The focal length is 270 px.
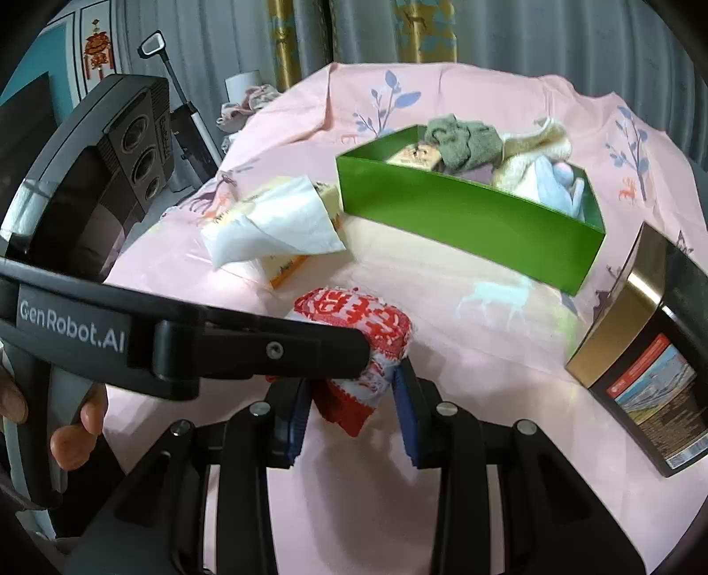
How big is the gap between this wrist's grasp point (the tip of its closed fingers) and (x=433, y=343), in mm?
69

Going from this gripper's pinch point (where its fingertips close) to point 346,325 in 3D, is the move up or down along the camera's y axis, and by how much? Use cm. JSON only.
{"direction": "up", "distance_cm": 2.2}

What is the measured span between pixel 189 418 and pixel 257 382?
0.187ft

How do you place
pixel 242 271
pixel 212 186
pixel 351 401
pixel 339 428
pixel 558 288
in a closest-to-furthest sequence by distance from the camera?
pixel 351 401 < pixel 339 428 < pixel 558 288 < pixel 242 271 < pixel 212 186

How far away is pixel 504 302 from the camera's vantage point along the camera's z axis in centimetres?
19.5

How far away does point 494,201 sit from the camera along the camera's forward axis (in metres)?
0.191

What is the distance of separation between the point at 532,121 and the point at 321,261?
0.520 m

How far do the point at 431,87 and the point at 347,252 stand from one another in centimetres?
48.3

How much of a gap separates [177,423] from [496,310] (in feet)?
0.684

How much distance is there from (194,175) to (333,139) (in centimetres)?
158.1

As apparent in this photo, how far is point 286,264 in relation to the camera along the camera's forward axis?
0.234 metres

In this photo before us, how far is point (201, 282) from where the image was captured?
245mm

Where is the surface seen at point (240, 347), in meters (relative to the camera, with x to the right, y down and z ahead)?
(-0.028, 0.014, 0.060)

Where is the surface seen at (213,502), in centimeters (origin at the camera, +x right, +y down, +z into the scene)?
(-8.1, 12.1, 10.2)

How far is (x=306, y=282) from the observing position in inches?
9.11

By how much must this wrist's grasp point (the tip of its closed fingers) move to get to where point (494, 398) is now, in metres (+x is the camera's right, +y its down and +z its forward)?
(0.083, 0.030, 0.011)

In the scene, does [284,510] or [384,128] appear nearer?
[284,510]

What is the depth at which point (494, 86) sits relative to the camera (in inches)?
15.76

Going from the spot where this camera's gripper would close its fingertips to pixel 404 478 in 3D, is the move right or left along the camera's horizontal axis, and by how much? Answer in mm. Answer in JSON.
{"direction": "right", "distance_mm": 24}

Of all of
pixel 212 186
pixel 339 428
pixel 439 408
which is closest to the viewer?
pixel 439 408

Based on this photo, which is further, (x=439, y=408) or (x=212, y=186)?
(x=212, y=186)

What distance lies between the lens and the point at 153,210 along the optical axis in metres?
1.548

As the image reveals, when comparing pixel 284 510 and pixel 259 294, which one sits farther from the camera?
pixel 259 294

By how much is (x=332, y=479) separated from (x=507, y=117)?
625 mm

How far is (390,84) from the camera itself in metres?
0.491

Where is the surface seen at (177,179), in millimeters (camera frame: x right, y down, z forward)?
(-1367, -839, 1627)

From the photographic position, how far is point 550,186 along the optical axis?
21.1 centimetres
